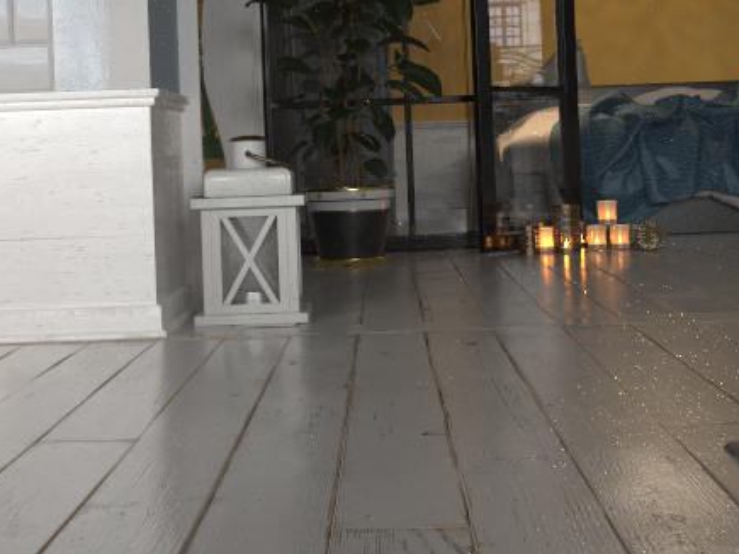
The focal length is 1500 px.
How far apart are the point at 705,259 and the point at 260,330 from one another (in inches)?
89.8

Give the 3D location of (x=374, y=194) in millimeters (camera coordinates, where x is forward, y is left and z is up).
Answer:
(5608, -19, 309)

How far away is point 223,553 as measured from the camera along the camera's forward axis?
1668 millimetres

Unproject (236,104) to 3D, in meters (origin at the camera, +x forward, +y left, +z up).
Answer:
(6.21, 0.55, 0.72)

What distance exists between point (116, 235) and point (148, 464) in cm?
156

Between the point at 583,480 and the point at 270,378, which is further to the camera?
the point at 270,378

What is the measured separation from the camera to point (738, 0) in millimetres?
8919

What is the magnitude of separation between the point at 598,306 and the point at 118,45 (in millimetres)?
1418

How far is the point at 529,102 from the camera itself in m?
6.12

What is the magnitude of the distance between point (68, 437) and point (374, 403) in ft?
1.71

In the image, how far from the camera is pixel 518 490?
74.8 inches

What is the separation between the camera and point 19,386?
2.92 metres

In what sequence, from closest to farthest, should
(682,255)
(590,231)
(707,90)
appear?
(682,255) → (590,231) → (707,90)

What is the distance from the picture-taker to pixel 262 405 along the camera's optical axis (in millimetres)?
2604

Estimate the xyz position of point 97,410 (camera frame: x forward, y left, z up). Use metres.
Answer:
(2.60, 0.47, -0.23)

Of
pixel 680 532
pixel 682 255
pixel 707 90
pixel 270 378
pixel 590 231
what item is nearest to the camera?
pixel 680 532

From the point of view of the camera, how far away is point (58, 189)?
11.8 feet

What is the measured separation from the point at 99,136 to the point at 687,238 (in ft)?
11.8

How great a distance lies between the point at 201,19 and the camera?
5971 millimetres

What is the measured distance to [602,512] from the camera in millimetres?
1782

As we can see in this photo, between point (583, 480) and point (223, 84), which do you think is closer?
point (583, 480)

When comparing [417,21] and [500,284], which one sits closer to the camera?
[500,284]

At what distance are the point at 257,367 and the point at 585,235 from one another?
13.2 ft
